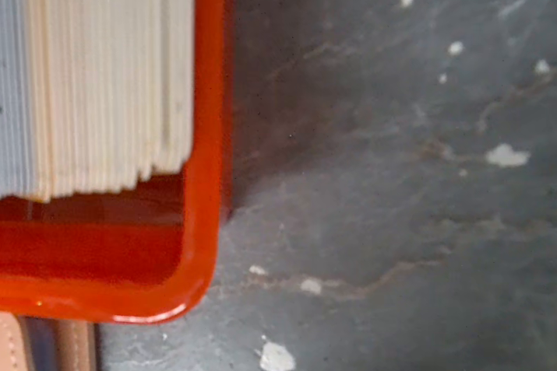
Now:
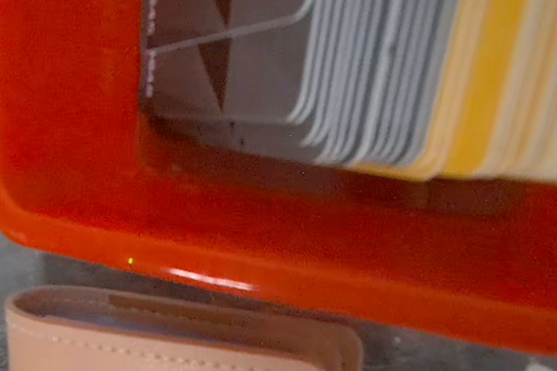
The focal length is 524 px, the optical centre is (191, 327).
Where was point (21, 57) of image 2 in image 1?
out of view
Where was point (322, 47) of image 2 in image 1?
out of view
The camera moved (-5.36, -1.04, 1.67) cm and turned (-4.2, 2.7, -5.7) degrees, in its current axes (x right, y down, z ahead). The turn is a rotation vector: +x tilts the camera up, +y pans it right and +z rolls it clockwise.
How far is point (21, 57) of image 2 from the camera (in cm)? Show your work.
In image 1: out of view, so can't triangulate
Depth by eye ≈ 8.2 cm
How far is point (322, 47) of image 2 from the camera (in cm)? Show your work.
In image 1: out of view, so can't triangulate
Depth by eye ≈ 6.2 cm
